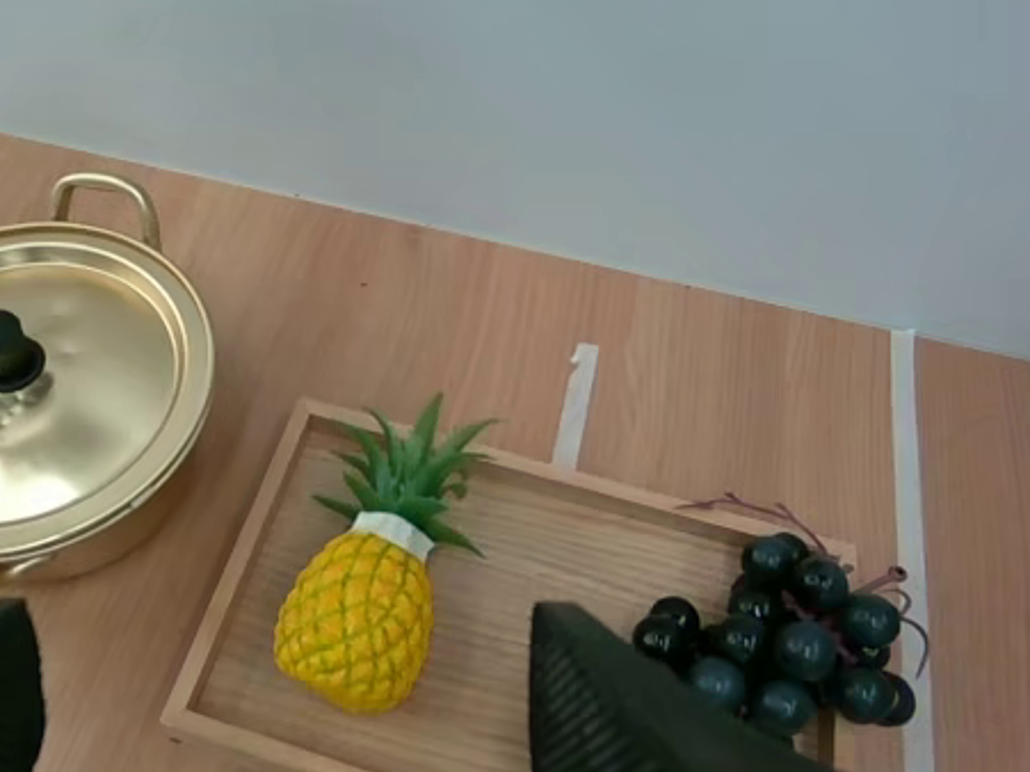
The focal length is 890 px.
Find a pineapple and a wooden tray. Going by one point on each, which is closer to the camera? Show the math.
Pineapple: pixel (357, 617), depth ~ 32.2 cm
Wooden tray: pixel (565, 535), depth ~ 40.0 cm
Comparison: 32.2 < 40.0
Closer: pineapple
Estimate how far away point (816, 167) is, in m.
0.413
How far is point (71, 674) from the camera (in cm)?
37.4
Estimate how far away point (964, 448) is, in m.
0.434
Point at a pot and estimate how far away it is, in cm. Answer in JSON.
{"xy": [5, 400], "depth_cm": 36.0}
